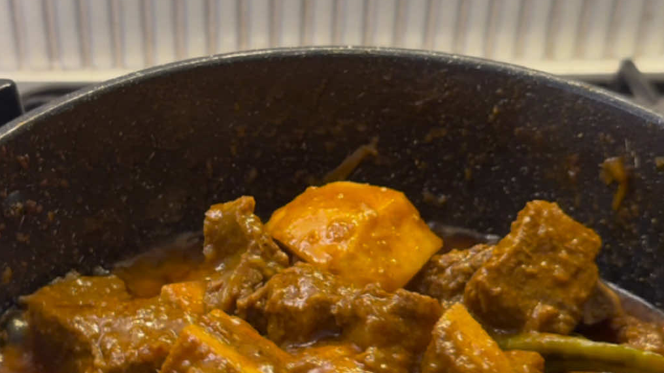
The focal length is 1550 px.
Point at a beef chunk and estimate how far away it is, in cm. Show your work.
Location: (344, 315)
Edges: (250, 297), (429, 332)
Span in pixels = √((429 - 250)² + (332 - 297)²) = 182 px
True span ≈ 5.2 cm
Distance from the camera = focal length · true span / span in pixels = 1550 · 5.2 / 182 = 44.3 cm
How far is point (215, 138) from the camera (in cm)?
50.6
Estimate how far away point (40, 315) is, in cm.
46.2
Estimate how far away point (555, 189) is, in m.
0.507
